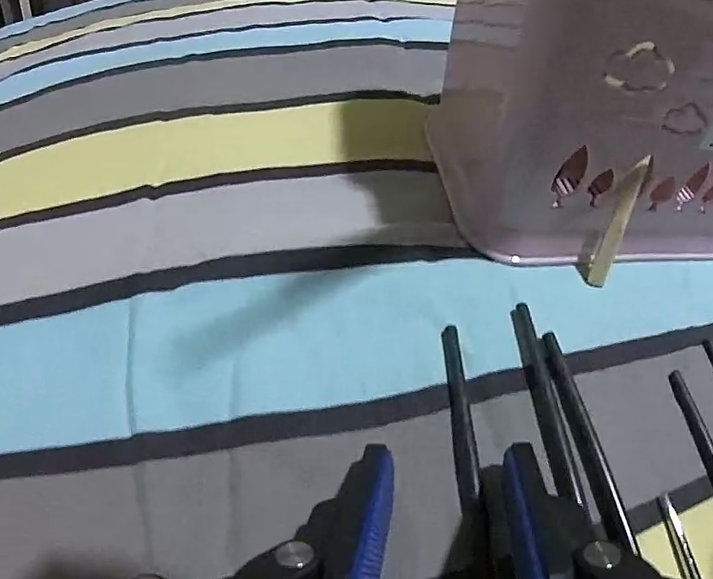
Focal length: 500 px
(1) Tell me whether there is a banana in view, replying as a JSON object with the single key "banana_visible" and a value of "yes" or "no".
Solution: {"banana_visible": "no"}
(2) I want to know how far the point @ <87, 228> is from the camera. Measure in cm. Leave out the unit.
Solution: 16.9
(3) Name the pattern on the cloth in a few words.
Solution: Multicoloured stripes
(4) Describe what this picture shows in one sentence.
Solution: A gripper with blue-lined fingers is over a striped cloth, with several dark sticks nearby and a translucent pinkish container with a light-coloured stick against it.
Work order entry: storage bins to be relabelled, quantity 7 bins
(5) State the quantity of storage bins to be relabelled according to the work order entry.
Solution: The work order lists 7 bins to be relabelled.
